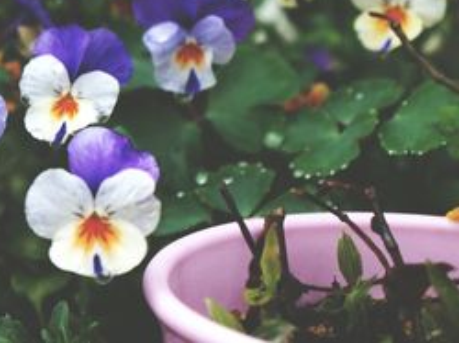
The camera is separated from the pink flower pot by 24 inches.
From where the picture was taken, the white petal located at (x=55, y=202) is about 23 inches away.
Straight-line distance, pixel (x=144, y=132) to the pink flower pot located at (x=309, y=265): 5 inches.
Comparing pixel (x=144, y=132) and the purple petal located at (x=105, y=156), the smaller distance from the camera belongs to the purple petal located at (x=105, y=156).
The photo places pixel (x=50, y=219) at a depth of 23 inches.
In this image, the depth of the purple and white pansy flower located at (x=96, y=206) is roughly 23 inches.
Relative to the camera, pixel (x=173, y=61) sits at a depth of 27 inches.
